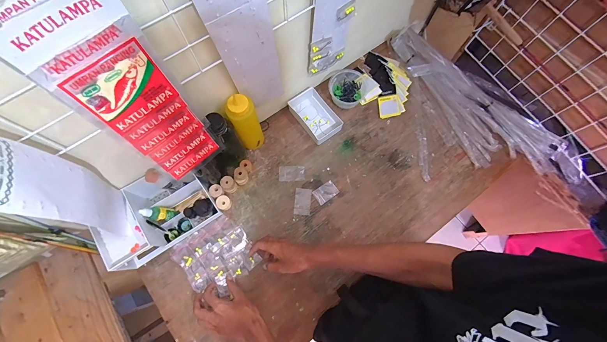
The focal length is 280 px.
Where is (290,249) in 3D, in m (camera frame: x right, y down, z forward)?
(-0.025, 0.158, 0.554)

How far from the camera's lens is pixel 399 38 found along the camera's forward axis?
30.47 inches

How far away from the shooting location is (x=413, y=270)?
413 millimetres

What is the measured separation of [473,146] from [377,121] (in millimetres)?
254

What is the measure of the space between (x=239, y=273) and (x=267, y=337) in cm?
16.2

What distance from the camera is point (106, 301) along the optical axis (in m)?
0.545

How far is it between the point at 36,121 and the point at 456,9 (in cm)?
77.4

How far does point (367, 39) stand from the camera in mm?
779

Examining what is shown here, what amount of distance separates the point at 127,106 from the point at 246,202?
366 mm

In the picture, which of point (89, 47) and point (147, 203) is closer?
point (89, 47)

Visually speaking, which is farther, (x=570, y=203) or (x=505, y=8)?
(x=570, y=203)

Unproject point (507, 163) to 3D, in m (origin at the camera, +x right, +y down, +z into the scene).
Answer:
(0.524, -0.020, 0.708)

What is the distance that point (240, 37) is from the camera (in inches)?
17.12

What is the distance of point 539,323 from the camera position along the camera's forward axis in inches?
9.80

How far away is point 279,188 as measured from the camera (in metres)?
0.691

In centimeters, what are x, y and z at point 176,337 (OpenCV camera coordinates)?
(-27.5, 36.0, 59.5)

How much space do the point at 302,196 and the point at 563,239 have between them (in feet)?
4.168

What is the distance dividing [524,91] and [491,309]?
702 mm

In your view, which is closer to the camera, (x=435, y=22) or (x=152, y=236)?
(x=152, y=236)

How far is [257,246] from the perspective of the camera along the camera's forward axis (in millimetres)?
591

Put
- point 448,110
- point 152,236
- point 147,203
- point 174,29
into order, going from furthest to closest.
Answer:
point 448,110, point 147,203, point 152,236, point 174,29

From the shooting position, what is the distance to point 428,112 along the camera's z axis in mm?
749

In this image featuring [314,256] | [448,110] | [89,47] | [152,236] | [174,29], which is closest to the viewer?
[89,47]
